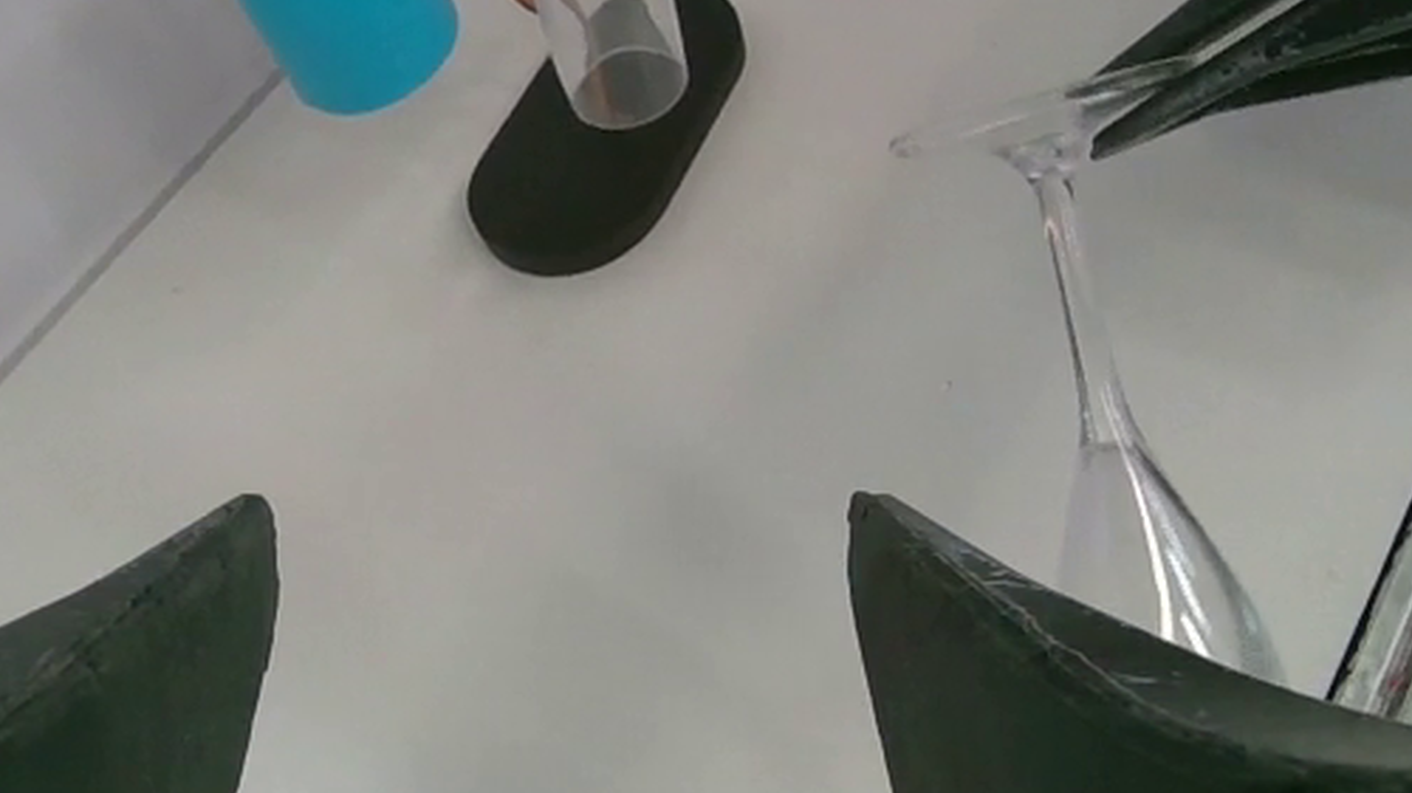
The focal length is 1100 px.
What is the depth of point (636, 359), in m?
0.568
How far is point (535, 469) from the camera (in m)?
0.551
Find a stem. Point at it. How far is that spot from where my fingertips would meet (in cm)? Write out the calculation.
Where the fingertips would meet: pixel (559, 520), depth ≈ 14.9 cm
Stem: pixel (1097, 379), depth ≈ 27.5 cm
Ahead = object depth − fingertip depth = 27.5 − 14.9 = 12.6 cm
Right of the fingertips ≈ 13.3 cm
Down from the fingertips ≈ -1.9 cm
Distance = √(ahead² + right² + down²) = √(12.6² + 13.3² + (-1.9)²) = 18.4 cm
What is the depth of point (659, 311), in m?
0.579
